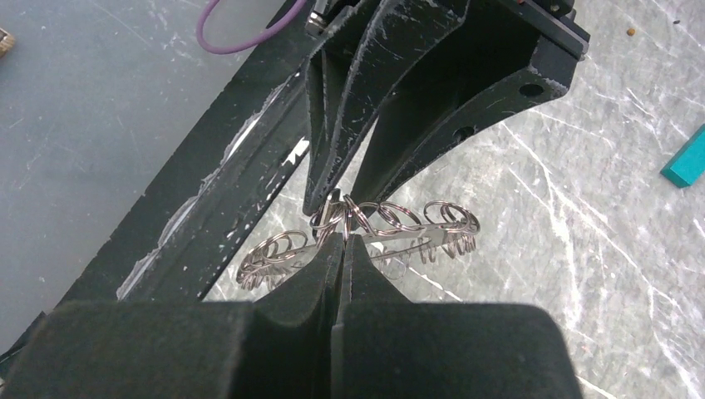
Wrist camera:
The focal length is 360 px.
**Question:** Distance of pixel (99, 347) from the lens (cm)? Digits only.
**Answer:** 3.1

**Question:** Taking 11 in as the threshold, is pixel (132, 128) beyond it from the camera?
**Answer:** yes

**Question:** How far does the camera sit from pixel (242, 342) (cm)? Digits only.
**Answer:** 3.2

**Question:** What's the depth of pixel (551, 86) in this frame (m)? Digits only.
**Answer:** 0.119

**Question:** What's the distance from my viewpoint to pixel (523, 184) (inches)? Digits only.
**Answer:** 14.6

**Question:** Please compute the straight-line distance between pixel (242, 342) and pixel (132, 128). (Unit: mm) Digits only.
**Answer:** 445

